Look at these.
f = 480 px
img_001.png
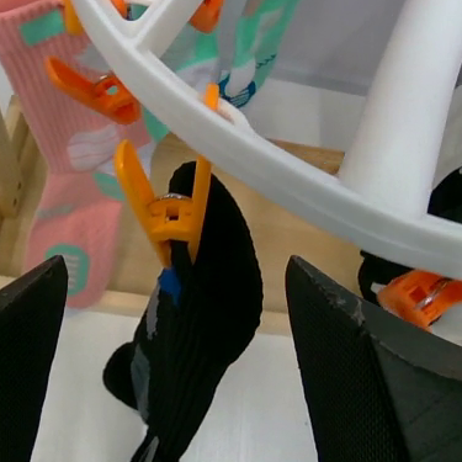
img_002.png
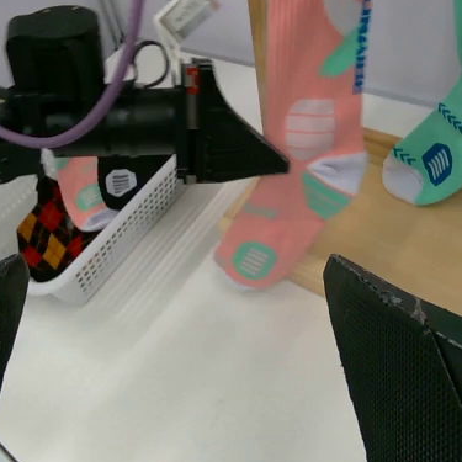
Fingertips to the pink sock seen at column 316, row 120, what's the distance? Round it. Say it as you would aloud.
Twenty-eight centimetres
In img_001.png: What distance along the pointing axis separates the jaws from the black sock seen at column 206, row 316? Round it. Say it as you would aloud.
Two centimetres
